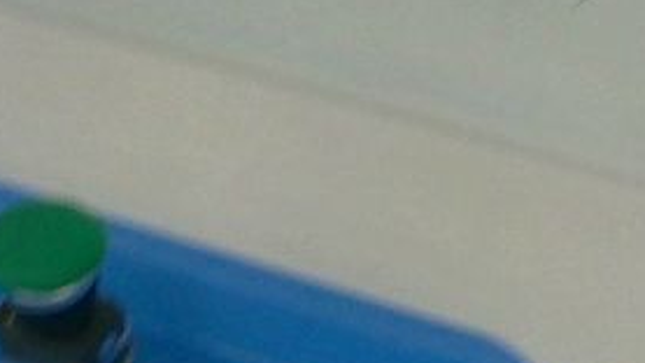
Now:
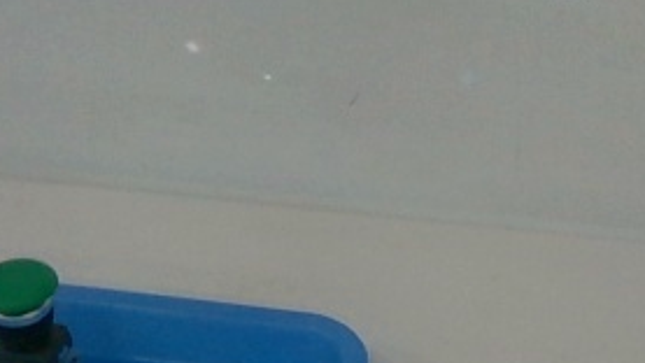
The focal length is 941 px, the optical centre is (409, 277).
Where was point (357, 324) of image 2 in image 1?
[540, 341]
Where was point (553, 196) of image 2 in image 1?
out of view
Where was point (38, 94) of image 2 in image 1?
out of view
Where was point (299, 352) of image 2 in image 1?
out of view
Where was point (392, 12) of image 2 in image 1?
out of view
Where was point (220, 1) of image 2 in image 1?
out of view
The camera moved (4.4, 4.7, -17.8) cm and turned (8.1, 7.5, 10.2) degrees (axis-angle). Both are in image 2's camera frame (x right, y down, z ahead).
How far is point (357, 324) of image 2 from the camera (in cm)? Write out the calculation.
Match in image 1: (540, 341)
Lens distortion: small
Without the rotation = (540, 341) rotated by (-8.1, -7.5, -10.2) degrees = (439, 461)
Parallax in y = 461 − 324 = 137 px
Pixels from centre = 461 − 277 = 184 px
Depth = (focal length × move down − pixels from centre × move ahead) ÷ parallax = (941 × 4.7 − 184 × (-17.8)) ÷ 137 = (4422.7 − (-3275.2)) ÷ 137 = 7697.9 ÷ 137 = 56.2 cm
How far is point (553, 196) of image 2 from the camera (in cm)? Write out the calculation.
Match in image 1: out of view, so can't triangulate
Estimated depth ≈ 67.4 cm
